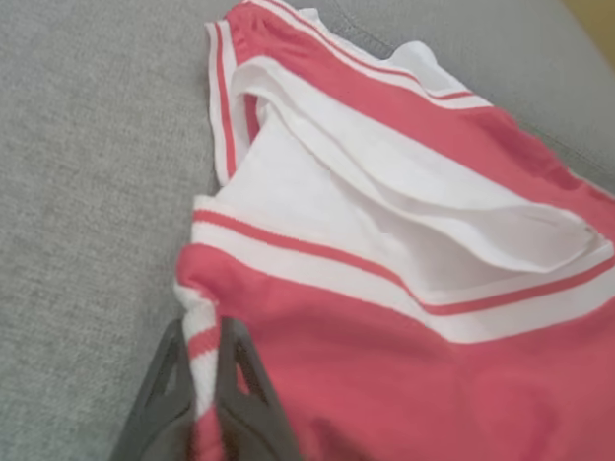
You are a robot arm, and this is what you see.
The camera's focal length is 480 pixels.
**Question:** please estimate depth for pixel (x=571, y=353)
Measure in mm. Roughly is fine. Write numbers in words.
**Answer:** One hundred sixty-nine millimetres

**Question:** please estimate depth for pixel (x=389, y=192)
Measure in mm. Roughly is fine. Write numbers in words.
**Answer:** One hundred sixty-nine millimetres

**Question:** please estimate depth for pixel (x=521, y=88)
Measure in mm. Roughly is fine. Write numbers in words.
**Answer:** Five hundred forty-six millimetres

**Question:** please estimate depth for pixel (x=39, y=356)
Measure in mm. Roughly is fine. Write numbers in words.
**Answer:** Ninety-two millimetres

**Question:** please estimate depth for pixel (x=117, y=285)
Measure in mm. Roughly is fine. Write numbers in words.
**Answer:** One hundred thirteen millimetres

**Question:** please estimate depth for pixel (x=103, y=381)
Measure in mm. Roughly is fine. Write numbers in words.
**Answer:** Ninety-seven millimetres

